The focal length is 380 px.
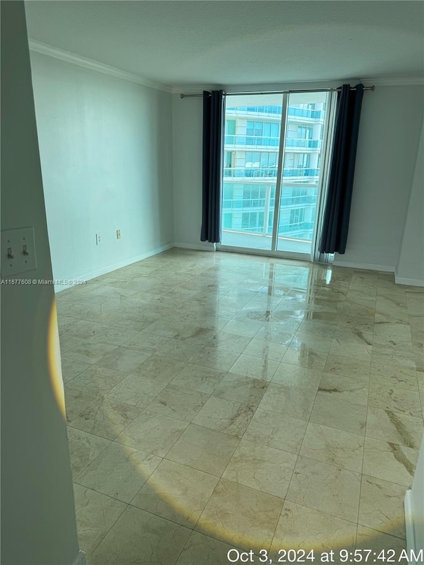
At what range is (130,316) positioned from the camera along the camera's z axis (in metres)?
3.45

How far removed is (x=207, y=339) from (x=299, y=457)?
133cm

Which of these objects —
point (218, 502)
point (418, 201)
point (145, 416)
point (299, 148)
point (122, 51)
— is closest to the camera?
point (218, 502)

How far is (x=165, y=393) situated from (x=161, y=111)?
4.29 metres

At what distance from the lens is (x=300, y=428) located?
2029 millimetres

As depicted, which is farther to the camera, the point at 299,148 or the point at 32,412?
the point at 299,148

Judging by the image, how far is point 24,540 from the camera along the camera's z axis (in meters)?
1.06

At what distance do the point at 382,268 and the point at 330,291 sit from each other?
1.29m

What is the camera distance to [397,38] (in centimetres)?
293

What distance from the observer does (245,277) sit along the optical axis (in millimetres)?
4648

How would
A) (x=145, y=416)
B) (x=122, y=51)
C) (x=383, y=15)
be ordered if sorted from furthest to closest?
(x=122, y=51) → (x=383, y=15) → (x=145, y=416)

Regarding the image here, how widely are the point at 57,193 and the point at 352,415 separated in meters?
3.30

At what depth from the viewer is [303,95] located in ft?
16.1

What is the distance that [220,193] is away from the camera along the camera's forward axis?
548 centimetres

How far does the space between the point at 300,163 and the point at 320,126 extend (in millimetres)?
514

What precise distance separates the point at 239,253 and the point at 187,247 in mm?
871

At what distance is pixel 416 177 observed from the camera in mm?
4270

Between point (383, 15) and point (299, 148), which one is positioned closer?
point (383, 15)

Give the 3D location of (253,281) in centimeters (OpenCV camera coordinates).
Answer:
(49, -2, 450)

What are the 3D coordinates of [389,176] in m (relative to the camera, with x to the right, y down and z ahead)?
(2.20, -1.31, 4.70)

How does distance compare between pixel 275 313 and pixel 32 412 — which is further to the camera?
pixel 275 313

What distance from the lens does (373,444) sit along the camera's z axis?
1921mm

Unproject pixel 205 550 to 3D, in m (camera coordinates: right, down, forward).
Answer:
(-0.03, 0.97, 1.38)
